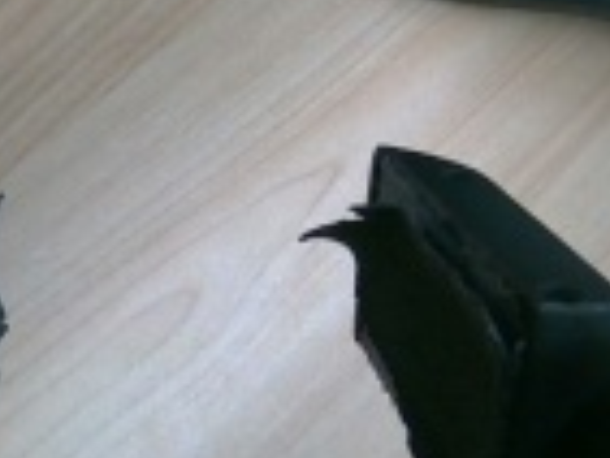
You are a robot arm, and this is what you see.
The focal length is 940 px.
Question: Tell me the depth offset from point (512,317) to point (54,79). Use metres. Answer in JSON.
Answer: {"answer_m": 0.119}

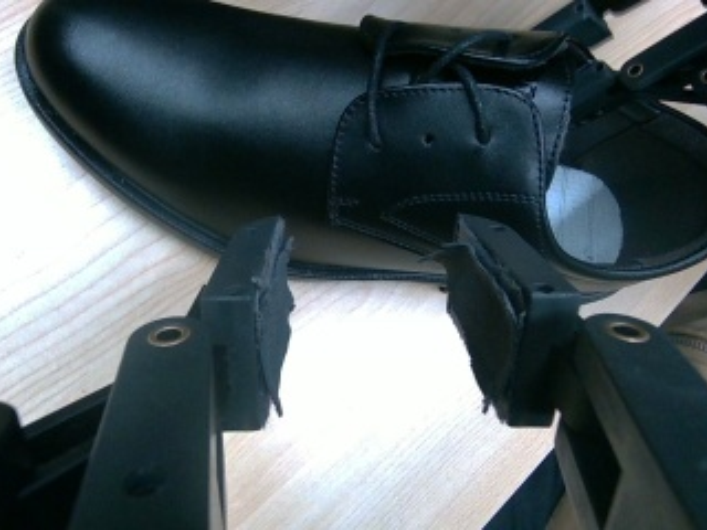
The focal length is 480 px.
Question: Tell me the depth offset from point (356,102) to point (363,297). Use metres. Answer in JSON.
Answer: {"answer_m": 0.067}

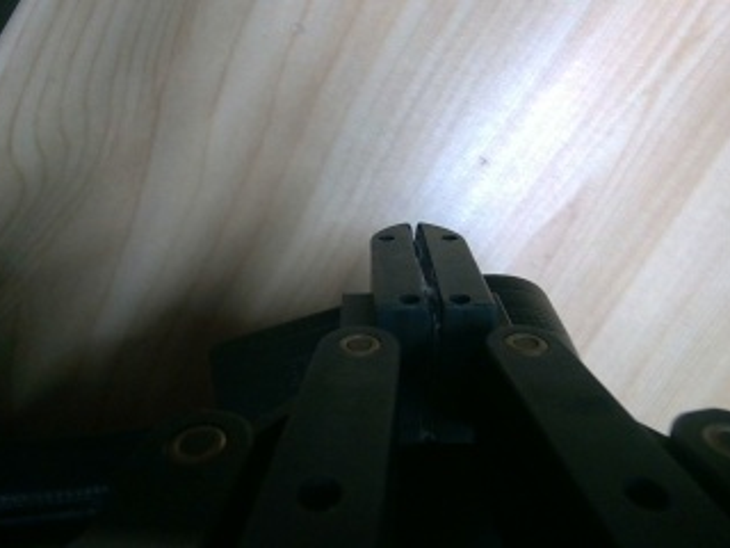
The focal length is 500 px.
Question: Tell me the depth offset from point (133,71) to point (587,275). Use metres. Answer in JSON.
Answer: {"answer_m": 0.034}

